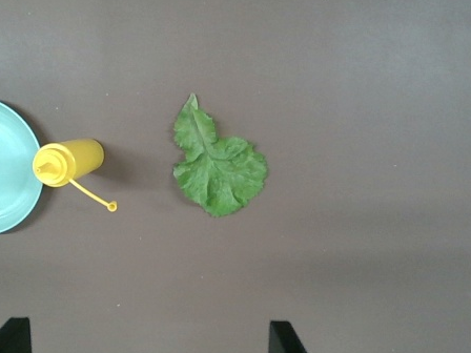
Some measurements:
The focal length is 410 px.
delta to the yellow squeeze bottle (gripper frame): left by 11.4 centimetres, then up by 4.8 centimetres, then forward by 27.3 centimetres
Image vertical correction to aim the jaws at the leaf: up
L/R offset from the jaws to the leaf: right by 7.2 centimetres
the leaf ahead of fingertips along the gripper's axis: 40.8 centimetres
